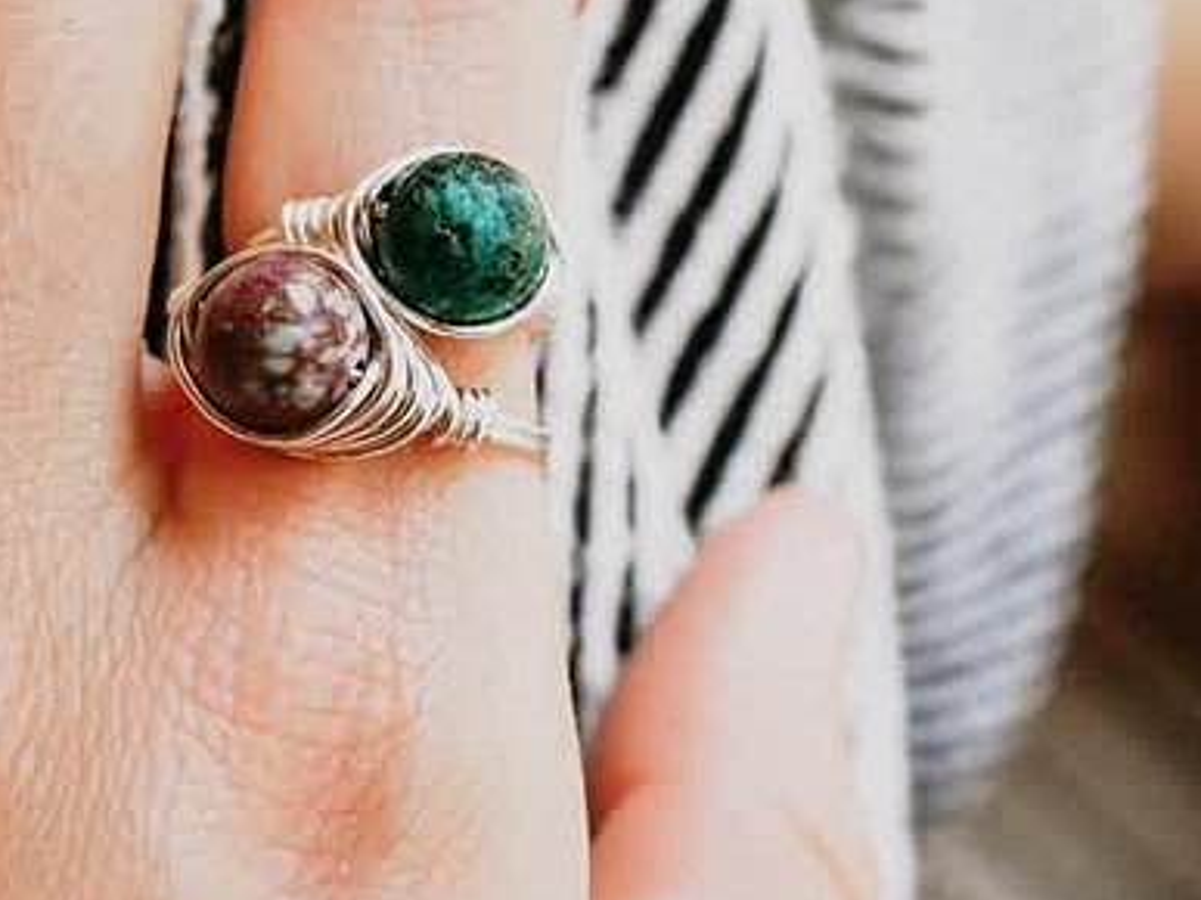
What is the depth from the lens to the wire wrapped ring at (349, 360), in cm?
18.8
